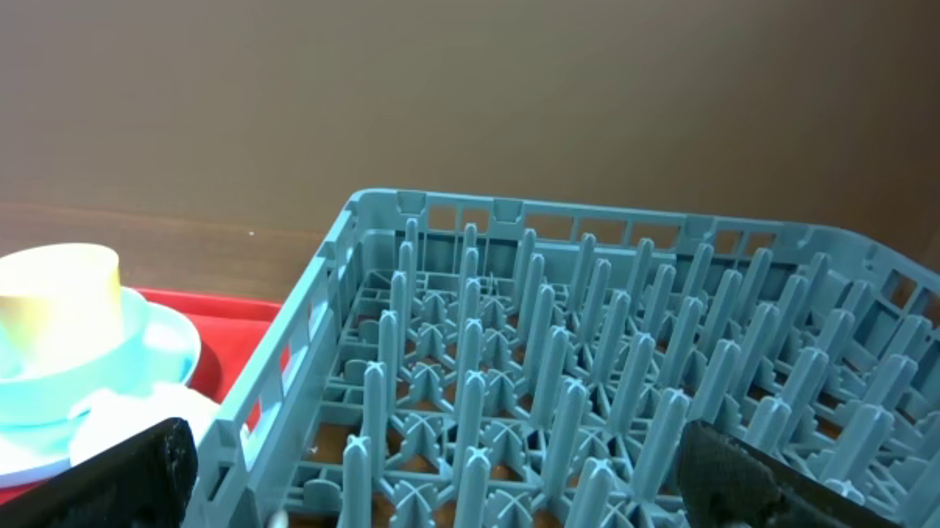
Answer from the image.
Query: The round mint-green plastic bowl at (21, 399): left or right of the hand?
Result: Left.
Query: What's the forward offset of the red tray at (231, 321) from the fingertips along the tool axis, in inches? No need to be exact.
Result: 12 in.
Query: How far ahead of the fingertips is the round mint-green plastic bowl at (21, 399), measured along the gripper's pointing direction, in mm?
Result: 159 mm.
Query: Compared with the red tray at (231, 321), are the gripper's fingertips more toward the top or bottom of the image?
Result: Bottom.
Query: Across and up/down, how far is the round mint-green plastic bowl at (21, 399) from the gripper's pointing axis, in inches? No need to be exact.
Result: 10 in to the left and 5 in down.
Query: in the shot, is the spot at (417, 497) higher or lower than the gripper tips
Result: Lower.
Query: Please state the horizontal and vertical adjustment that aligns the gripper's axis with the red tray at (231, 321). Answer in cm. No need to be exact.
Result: 18 cm to the left and 16 cm down.
